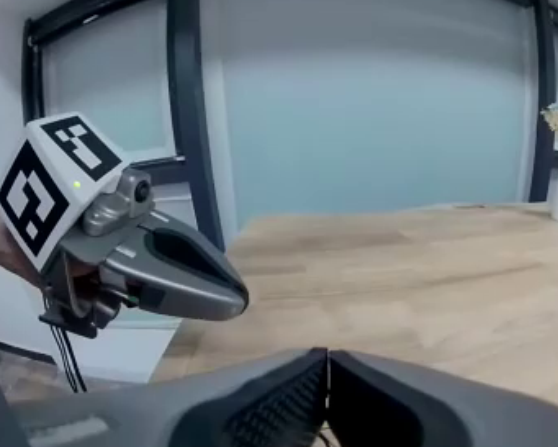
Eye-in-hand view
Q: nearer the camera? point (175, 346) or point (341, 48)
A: Point (175, 346).
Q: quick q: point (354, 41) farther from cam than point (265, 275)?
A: Yes.
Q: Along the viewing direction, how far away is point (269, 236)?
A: 593 millimetres.
